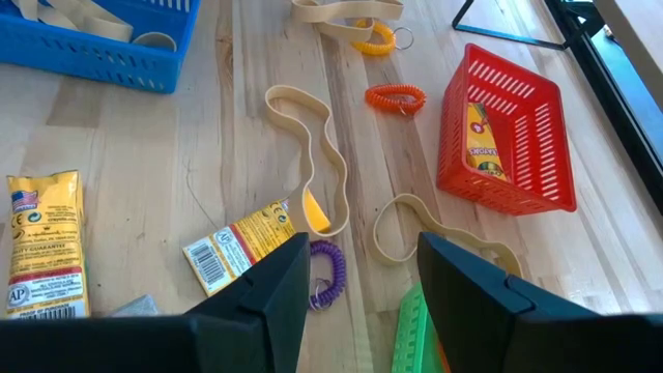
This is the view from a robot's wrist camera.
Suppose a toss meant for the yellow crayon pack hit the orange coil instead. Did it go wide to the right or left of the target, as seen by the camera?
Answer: right
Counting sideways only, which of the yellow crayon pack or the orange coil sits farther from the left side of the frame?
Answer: the orange coil
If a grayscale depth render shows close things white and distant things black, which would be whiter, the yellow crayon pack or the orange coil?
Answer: the yellow crayon pack
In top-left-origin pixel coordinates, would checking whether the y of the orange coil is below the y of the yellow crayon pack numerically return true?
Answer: yes
